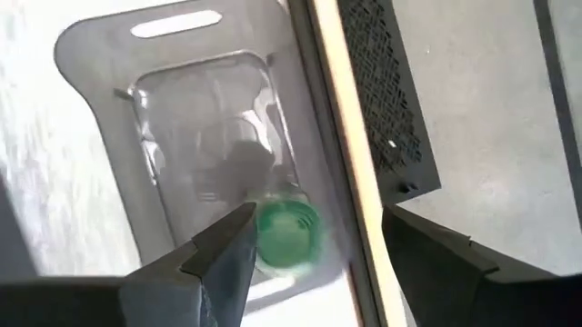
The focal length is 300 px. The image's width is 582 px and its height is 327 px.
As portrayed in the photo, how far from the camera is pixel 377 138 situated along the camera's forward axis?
555 mm

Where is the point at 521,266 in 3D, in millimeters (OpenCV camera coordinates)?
(48, 22, 62)

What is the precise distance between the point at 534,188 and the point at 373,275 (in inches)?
56.19

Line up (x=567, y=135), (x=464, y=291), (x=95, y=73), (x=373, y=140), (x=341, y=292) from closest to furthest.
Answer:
(x=464, y=291) → (x=95, y=73) → (x=341, y=292) → (x=373, y=140) → (x=567, y=135)

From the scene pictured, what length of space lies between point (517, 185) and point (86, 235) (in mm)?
1549

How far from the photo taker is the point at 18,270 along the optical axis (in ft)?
0.763

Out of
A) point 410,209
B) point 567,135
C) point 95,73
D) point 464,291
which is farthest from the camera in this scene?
point 567,135

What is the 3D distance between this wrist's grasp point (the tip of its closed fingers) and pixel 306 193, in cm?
15.6

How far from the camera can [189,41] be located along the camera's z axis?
249 millimetres

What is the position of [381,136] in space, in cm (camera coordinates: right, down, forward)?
(16.2, -5.5, 55.6)

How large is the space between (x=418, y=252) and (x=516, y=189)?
59.85 inches

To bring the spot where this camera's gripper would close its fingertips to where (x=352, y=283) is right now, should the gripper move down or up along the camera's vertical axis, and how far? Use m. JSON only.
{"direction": "down", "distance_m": 0.095}

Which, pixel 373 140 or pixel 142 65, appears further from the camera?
pixel 373 140

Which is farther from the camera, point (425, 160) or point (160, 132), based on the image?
point (425, 160)

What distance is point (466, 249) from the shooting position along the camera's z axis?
0.070 meters

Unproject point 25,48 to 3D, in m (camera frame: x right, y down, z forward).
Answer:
(-0.213, -0.092, 0.229)

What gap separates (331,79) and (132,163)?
184 millimetres

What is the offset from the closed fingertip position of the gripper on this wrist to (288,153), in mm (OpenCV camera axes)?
(-17, -29, 154)

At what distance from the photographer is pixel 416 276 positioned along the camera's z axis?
0.269ft

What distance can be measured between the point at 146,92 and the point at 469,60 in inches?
53.38

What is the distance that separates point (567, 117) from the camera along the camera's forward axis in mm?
1314

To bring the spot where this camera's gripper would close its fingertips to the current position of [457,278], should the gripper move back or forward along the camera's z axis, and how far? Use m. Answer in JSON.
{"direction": "back", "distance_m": 0.044}

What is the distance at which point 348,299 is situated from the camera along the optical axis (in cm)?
28.0

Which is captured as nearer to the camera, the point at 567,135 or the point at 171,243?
the point at 171,243

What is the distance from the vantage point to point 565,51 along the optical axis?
1303 mm

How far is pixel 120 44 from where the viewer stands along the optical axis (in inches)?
9.46

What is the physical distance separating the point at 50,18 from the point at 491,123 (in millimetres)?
1452
